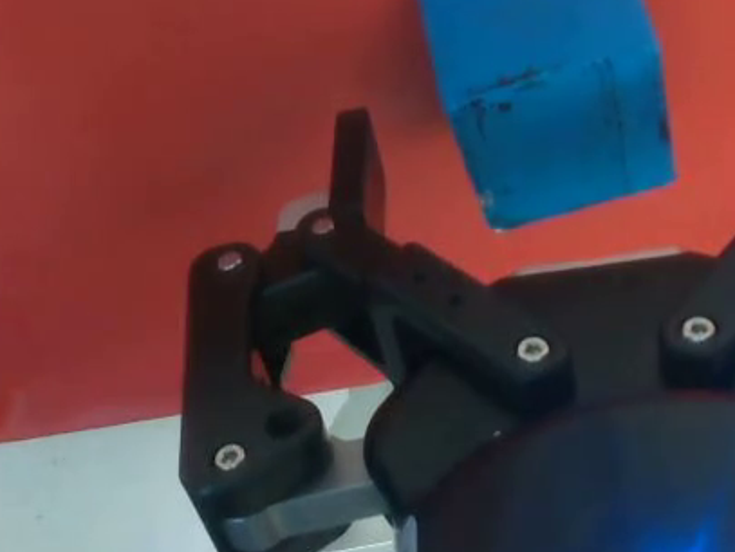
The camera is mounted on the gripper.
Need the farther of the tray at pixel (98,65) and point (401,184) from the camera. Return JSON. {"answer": "point (401,184)"}
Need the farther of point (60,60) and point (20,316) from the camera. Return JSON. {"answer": "point (20,316)"}
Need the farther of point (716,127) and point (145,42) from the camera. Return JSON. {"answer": "point (716,127)"}
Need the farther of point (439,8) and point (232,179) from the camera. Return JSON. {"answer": "point (232,179)"}
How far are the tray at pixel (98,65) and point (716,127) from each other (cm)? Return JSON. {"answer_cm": 17.6}
